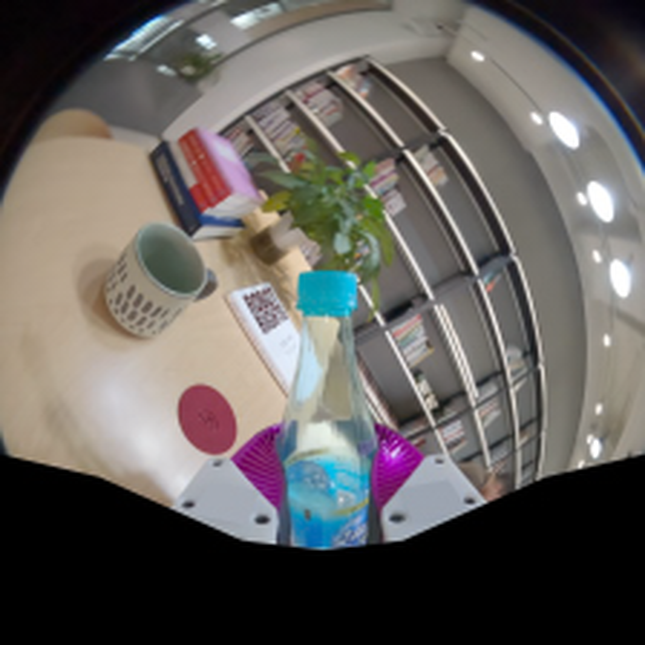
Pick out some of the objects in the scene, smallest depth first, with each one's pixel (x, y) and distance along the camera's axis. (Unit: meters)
- ceramic mug: [162, 272], 0.255 m
- red round coaster: [208, 421], 0.259 m
- book: [214, 162], 0.352 m
- book: [194, 223], 0.368 m
- book: [260, 312], 0.468 m
- green potted plant: [321, 203], 0.477 m
- book: [393, 203], 1.706 m
- metal bookshelf: [456, 263], 1.849 m

